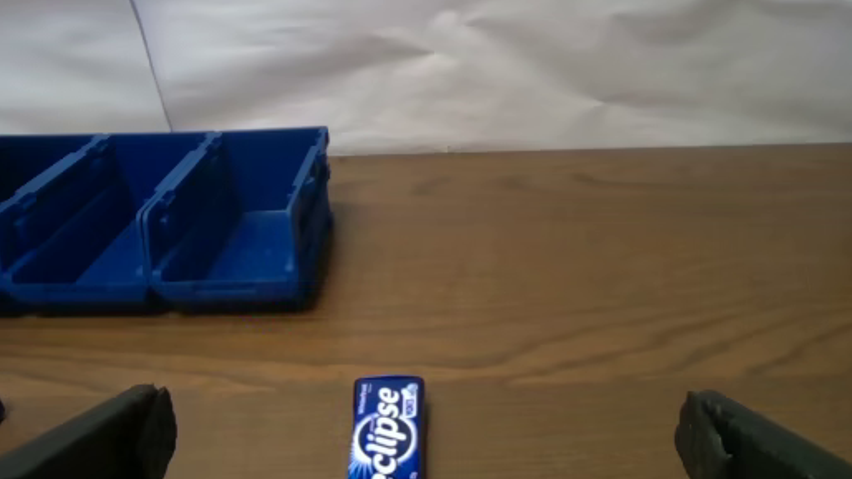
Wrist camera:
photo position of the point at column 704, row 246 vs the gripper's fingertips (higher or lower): Higher.
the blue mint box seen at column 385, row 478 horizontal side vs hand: Left.
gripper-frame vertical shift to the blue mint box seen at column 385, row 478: Down by 144 mm.
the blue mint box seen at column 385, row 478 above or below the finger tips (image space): Below.
